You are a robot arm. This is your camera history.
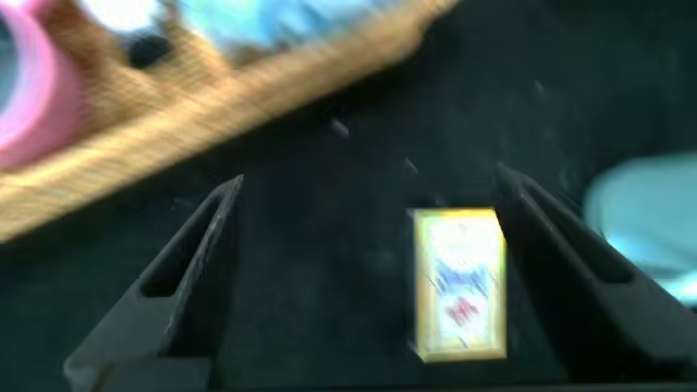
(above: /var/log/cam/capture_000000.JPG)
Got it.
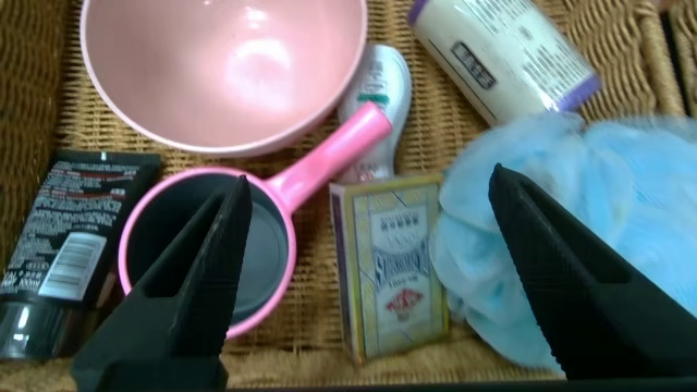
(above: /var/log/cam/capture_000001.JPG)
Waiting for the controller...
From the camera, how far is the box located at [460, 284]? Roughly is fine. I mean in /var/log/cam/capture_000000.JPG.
about 24 centimetres

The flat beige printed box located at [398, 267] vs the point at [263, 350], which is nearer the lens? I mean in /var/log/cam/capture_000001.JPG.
the flat beige printed box located at [398, 267]

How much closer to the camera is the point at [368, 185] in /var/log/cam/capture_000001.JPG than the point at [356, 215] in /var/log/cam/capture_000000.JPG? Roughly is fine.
7 centimetres

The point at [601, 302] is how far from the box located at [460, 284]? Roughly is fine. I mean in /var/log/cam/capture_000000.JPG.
about 17 centimetres

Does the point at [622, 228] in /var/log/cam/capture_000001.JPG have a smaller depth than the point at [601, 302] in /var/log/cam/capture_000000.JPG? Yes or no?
no

